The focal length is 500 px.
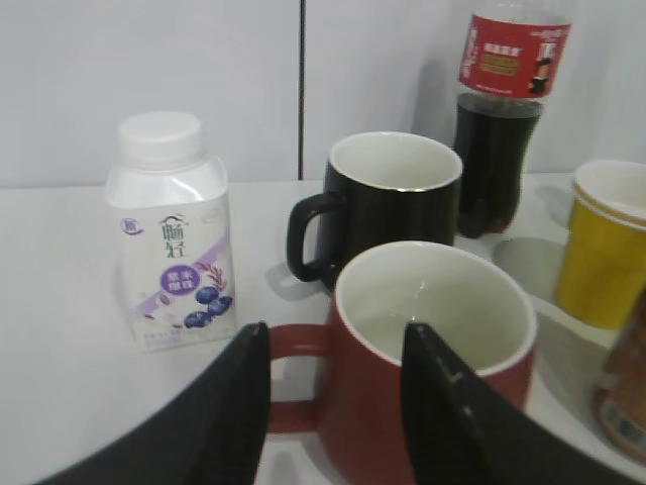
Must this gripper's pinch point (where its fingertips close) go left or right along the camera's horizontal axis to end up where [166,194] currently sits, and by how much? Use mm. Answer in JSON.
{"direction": "left", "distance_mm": 76}

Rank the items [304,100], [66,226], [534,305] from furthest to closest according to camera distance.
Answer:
[304,100] → [66,226] → [534,305]

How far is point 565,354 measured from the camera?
0.937 feet

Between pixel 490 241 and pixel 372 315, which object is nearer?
pixel 372 315

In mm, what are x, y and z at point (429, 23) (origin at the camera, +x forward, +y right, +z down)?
(394, 84, -159)

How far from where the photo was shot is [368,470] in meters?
0.185

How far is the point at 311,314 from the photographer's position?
0.996 feet

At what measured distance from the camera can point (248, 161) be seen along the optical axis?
1.431 feet

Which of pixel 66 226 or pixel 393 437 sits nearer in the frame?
pixel 393 437

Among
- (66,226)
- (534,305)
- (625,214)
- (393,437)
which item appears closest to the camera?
(393,437)

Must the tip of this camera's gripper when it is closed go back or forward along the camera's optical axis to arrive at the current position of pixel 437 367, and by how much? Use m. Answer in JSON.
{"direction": "back", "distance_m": 0.026}

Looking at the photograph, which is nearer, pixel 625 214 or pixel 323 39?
pixel 625 214

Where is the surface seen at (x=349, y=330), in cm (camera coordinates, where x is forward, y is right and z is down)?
(17.9, 1.0, 3.8)

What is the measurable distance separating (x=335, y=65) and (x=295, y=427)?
0.932 ft

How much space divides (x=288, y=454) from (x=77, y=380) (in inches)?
4.59

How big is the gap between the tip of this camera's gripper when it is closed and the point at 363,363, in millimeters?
55

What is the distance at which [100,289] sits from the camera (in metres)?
0.316

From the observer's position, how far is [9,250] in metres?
0.345

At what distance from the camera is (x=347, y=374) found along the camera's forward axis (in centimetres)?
17.9

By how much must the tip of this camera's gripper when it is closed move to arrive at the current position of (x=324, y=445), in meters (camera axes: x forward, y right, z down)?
(0.087, -0.002, 0.055)

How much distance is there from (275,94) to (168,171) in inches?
7.74

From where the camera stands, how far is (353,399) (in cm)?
17.8

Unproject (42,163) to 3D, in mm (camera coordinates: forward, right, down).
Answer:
(410, -229, -51)

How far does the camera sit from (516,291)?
0.657 feet

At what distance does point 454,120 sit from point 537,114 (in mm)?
118

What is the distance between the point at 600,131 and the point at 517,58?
219 millimetres

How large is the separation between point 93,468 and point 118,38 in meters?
0.367
